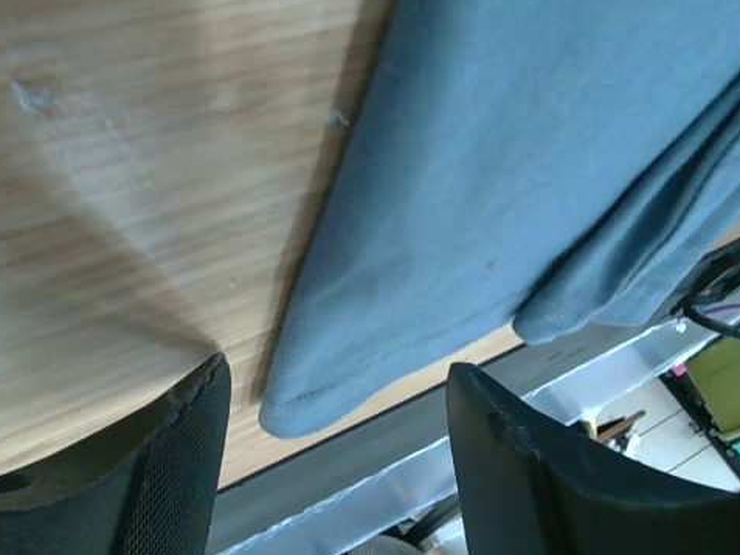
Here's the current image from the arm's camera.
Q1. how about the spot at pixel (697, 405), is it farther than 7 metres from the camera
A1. no

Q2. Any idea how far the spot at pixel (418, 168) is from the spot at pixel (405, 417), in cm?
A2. about 21.1 centimetres

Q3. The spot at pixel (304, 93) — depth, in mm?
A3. about 92 millimetres

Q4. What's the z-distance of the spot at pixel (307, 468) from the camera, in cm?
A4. about 28.4 centimetres

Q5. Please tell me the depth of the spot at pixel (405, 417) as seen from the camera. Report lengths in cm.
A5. about 30.4 centimetres

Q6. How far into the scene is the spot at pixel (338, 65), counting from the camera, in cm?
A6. about 9.1 centimetres

